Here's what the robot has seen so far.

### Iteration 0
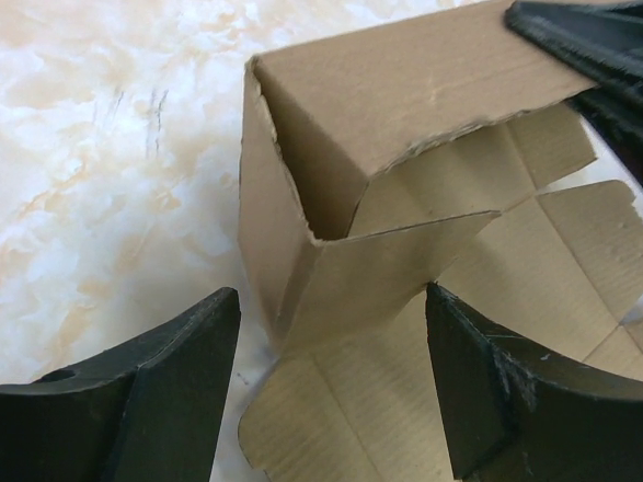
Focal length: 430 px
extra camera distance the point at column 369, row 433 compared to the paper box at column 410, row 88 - 6.4 centimeters

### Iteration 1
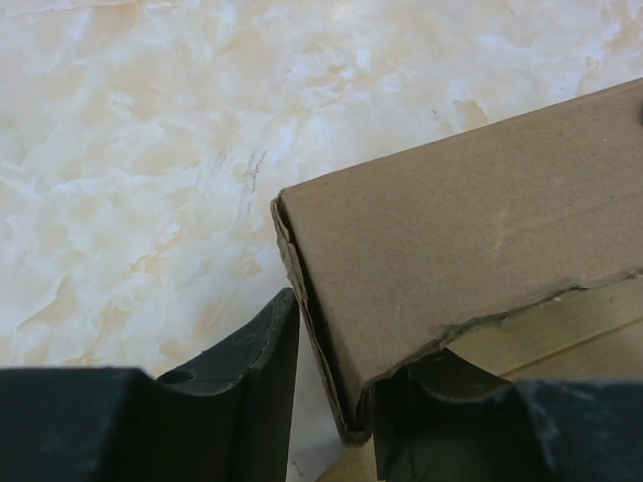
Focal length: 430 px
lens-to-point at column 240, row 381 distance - 6.8 centimeters

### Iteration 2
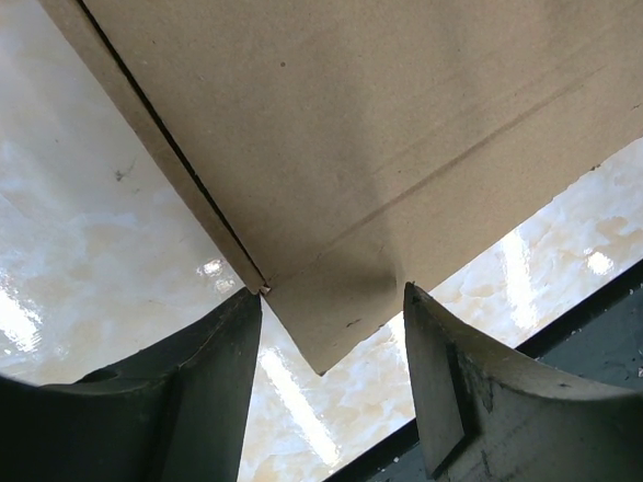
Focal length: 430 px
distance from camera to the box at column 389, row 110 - 11.9 centimeters
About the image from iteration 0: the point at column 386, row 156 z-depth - 9.3 centimeters
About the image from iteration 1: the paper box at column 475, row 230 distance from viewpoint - 9.0 centimeters
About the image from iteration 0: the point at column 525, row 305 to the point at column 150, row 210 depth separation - 3.4 centimeters
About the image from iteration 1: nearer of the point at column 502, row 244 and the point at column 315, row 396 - the point at column 502, row 244
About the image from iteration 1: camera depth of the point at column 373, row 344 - 8.0 centimeters
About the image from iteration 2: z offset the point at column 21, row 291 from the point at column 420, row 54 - 3.1 centimeters
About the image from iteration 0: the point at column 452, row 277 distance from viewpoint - 21.3 centimeters
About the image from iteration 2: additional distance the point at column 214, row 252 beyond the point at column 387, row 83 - 5.5 centimeters
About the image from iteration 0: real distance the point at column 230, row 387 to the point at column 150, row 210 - 8.2 centimeters
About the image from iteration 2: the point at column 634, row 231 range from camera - 27.7 centimeters
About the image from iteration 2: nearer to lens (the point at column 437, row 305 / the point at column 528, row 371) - the point at column 528, row 371
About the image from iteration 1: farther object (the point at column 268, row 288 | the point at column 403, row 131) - the point at column 403, row 131
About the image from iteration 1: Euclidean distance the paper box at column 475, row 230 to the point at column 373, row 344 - 3.3 centimeters
